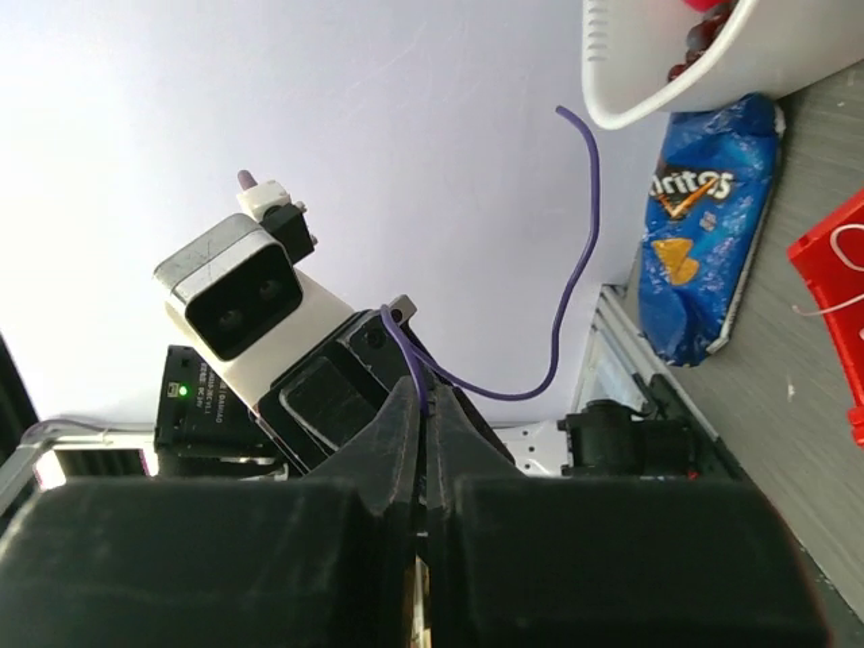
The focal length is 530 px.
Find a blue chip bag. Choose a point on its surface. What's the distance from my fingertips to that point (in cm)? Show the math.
Where the fingertips would meet: pixel (424, 387), depth ≈ 14.9 cm
Blue chip bag: pixel (718, 158), depth ≈ 48.8 cm
Ahead = object depth − fingertip depth = 48.8 − 14.9 = 33.9 cm
Right of the fingertips ≈ 26.8 cm
Down from the fingertips ≈ -17.1 cm
Distance = √(ahead² + right² + down²) = √(33.9² + 26.8² + (-17.1)²) = 46.5 cm
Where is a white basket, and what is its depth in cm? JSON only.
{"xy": [778, 46], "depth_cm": 33.2}
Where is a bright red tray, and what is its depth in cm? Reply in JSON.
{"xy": [832, 282], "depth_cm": 35.6}
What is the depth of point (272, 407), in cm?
19.5
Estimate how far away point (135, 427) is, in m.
0.931
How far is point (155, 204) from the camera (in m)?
0.727
